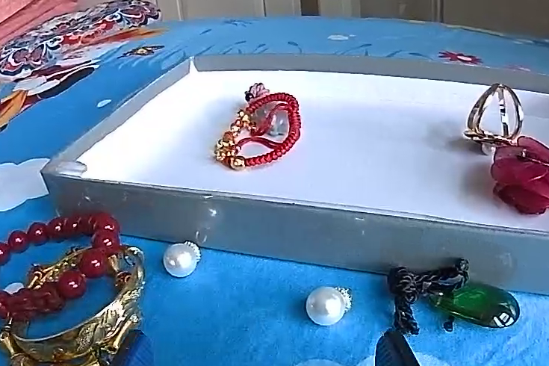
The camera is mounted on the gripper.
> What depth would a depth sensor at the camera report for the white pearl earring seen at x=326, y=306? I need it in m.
about 0.156 m
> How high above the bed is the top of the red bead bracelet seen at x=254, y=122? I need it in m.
about 0.021 m
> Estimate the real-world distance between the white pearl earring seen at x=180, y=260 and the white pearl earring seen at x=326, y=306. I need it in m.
about 0.063 m
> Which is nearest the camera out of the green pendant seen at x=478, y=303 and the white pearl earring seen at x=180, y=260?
the green pendant
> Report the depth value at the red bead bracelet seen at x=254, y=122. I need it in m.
about 0.279 m
